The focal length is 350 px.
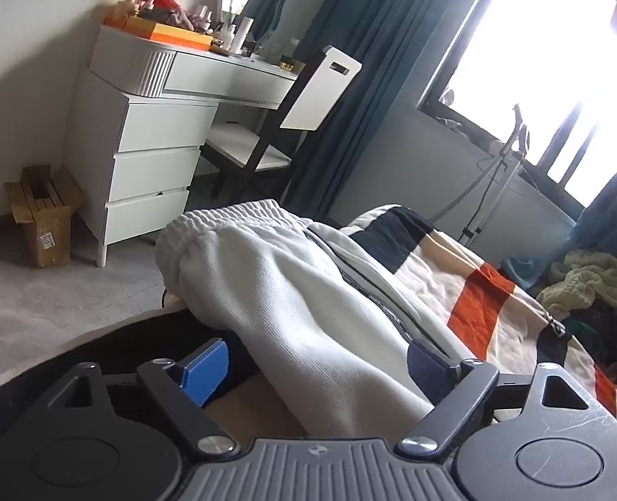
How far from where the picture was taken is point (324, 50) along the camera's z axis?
1.130 metres

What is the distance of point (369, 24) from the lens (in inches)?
66.33

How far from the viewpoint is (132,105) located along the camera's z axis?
0.857 meters

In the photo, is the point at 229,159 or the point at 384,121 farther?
the point at 384,121

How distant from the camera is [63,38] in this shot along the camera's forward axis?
83.6cm

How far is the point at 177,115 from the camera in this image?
1.025 m

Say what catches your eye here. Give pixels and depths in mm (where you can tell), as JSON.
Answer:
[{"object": "chair", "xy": [288, 123], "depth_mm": 1324}, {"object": "white dresser", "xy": [153, 123], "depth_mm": 965}, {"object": "cardboard box", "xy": [41, 212], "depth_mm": 885}, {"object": "white ribbed garment", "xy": [297, 300]}]

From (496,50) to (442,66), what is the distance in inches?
14.26

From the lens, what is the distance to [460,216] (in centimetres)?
174.7

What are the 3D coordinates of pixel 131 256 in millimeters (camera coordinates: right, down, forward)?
(-712, 19, 1278)

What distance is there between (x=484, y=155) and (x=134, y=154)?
1.684 meters

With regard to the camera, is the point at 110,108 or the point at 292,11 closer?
the point at 110,108

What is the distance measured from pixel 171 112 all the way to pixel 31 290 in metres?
0.772

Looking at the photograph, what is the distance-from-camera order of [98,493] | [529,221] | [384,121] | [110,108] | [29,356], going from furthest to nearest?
1. [384,121]
2. [529,221]
3. [110,108]
4. [29,356]
5. [98,493]

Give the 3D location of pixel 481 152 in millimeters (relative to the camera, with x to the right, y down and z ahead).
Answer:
(947, -545, 1693)

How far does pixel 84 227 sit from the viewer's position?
123.8cm

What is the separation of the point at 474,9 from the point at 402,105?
0.811 meters

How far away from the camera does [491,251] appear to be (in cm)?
173.9
